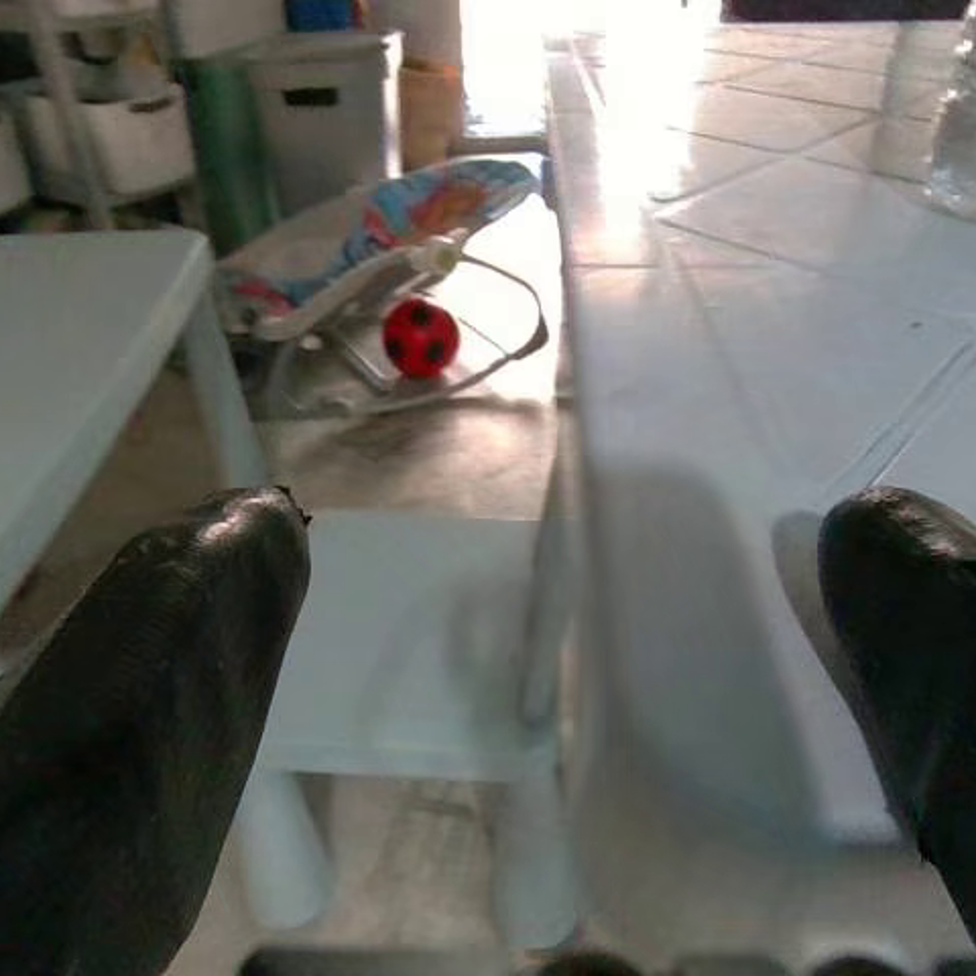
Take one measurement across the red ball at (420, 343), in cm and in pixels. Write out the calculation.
Actual span ≈ 13.0 cm
Opposite edges: (420, 297), (420, 377)
Apparent span = 377 − 297 = 80 px
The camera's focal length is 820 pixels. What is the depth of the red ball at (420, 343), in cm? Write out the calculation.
Distance = focal length × actual span ÷ apparent span = 820 × 13.0 ÷ 80 = 133.2 cm
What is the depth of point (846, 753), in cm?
9.3
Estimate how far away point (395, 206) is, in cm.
138.1
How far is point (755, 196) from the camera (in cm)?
27.9
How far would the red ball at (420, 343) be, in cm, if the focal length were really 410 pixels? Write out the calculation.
Distance = focal length × actual span ÷ apparent span = 410 × 13.0 ÷ 80 = 66.6 cm
